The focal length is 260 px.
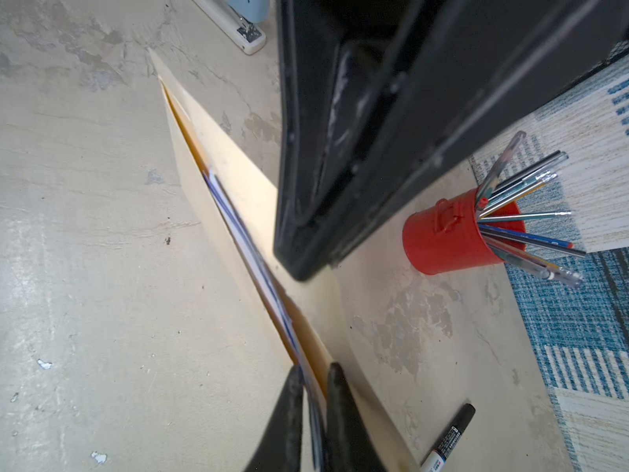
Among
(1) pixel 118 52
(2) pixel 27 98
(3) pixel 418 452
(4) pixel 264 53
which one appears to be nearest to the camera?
(2) pixel 27 98

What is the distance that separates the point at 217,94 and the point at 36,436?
1.125 ft

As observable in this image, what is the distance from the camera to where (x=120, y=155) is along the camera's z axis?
26.9 cm

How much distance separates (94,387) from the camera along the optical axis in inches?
8.81

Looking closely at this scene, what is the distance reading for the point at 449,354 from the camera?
39.2cm

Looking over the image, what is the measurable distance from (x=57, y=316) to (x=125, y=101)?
0.674ft

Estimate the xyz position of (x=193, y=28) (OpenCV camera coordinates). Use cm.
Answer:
(-15.4, -24.6, 33.6)

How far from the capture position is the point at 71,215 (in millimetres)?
242

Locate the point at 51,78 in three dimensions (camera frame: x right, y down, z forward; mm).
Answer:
(-258, -144, 259)

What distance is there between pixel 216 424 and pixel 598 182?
0.597 meters

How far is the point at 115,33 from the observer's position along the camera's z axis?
294 mm

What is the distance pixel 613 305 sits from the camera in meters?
0.403

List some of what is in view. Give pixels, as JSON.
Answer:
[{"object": "gaping tan envelope", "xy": [246, 174]}, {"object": "letter paper", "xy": [248, 247]}]

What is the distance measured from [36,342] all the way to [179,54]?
12.19 inches

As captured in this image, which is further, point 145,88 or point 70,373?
point 145,88

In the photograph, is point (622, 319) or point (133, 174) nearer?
point (133, 174)

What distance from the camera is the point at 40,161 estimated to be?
0.793 ft

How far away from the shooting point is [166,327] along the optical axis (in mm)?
254
